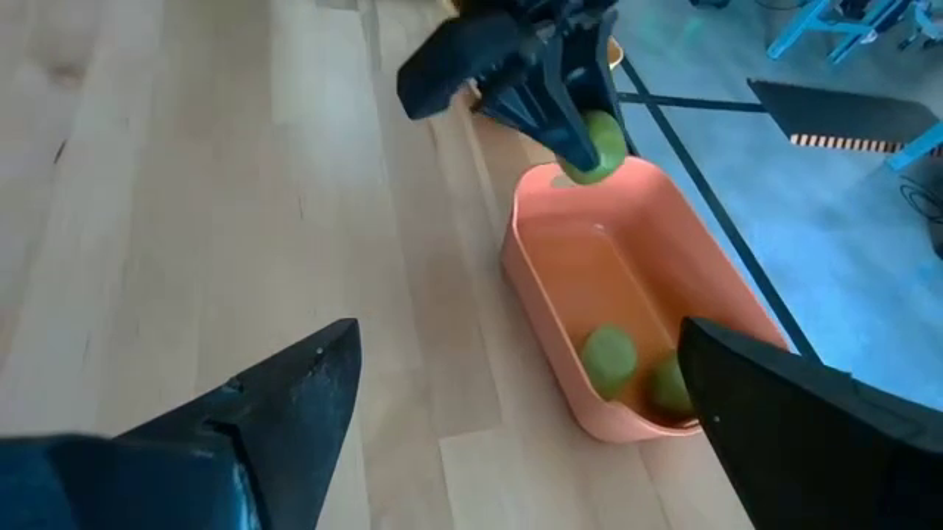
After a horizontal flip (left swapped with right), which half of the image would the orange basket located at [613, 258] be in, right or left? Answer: Left
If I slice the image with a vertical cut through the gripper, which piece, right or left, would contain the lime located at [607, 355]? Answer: Right
